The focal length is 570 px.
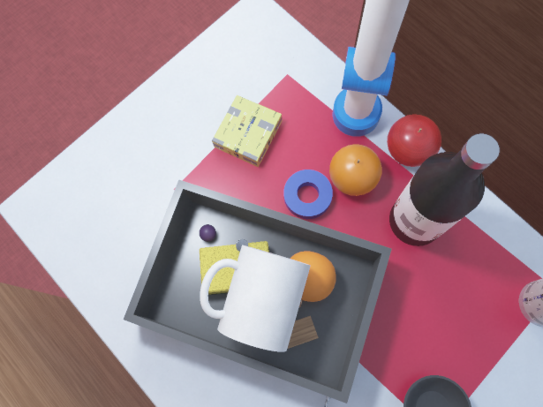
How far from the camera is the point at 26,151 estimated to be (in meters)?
1.747

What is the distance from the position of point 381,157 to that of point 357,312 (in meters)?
0.231

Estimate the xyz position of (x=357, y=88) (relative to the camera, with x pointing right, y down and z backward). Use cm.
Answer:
(10.9, -14.7, -73.1)

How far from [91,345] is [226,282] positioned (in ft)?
2.092

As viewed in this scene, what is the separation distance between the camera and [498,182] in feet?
5.042

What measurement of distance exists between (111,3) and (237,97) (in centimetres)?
122.8

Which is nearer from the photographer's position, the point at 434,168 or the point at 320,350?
the point at 434,168

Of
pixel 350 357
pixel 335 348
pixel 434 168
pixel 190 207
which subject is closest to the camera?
pixel 434 168

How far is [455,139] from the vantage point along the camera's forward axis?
1.548m

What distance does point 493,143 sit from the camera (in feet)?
1.783

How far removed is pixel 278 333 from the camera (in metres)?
0.680

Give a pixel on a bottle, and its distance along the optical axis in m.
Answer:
(442, 192), 0.621 m

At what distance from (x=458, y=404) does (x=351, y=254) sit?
0.771 ft

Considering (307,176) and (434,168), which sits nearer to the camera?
(434,168)

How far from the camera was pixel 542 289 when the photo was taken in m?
0.731

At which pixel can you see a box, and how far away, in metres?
[247,131], 0.846 metres

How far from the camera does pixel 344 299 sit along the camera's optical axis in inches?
31.74

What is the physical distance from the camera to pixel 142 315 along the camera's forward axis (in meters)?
0.783

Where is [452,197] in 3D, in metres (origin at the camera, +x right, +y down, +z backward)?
(0.193, -0.007, -0.619)
